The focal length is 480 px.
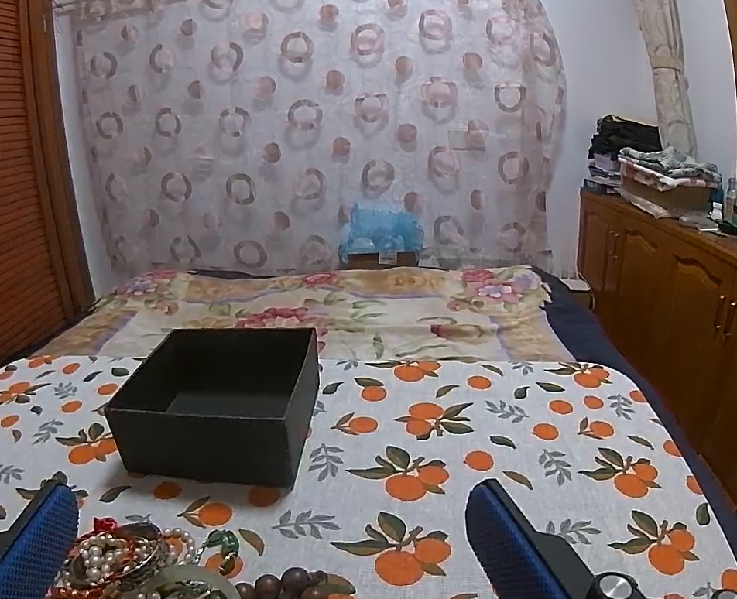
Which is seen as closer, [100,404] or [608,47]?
[100,404]

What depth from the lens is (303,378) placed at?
327 millimetres

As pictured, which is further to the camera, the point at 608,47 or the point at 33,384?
the point at 608,47

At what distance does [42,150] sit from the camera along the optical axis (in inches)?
44.82

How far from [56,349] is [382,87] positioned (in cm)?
171.2

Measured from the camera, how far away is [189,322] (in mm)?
1283

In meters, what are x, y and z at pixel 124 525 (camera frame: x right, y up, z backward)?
(-0.139, -0.132, -0.228)

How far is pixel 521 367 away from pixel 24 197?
133.4cm

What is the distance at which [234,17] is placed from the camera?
1.87 m

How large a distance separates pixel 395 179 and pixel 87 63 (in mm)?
1635

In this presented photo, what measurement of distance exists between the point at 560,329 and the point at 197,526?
1.13 meters

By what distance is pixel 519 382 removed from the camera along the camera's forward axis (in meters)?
0.41

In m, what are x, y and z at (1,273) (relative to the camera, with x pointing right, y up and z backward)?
(-0.947, 0.097, -0.983)

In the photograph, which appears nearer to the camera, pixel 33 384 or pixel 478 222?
pixel 33 384

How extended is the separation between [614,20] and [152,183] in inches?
96.57

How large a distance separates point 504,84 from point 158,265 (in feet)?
6.23

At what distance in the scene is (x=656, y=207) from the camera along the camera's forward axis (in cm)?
153.0

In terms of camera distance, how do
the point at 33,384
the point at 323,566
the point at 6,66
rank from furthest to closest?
the point at 6,66
the point at 33,384
the point at 323,566

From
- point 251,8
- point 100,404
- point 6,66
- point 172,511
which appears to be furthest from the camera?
point 251,8

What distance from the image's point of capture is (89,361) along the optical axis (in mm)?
449

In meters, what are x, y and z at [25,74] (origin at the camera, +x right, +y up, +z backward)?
(-0.953, 0.712, -1.022)

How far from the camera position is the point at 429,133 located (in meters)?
2.08

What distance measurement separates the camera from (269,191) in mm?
2154
